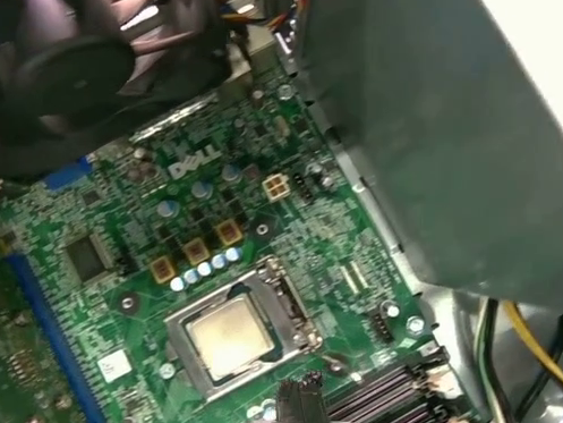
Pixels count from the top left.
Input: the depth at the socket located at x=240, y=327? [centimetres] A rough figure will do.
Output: Somewhere near 21 centimetres.
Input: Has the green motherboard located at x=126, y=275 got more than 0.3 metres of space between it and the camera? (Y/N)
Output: N.
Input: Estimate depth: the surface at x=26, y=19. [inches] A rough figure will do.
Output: The depth is 4 inches.
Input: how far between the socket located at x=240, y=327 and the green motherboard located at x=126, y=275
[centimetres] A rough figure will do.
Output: My estimate is 6 centimetres.
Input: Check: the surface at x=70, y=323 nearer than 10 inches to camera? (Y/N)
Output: Y.
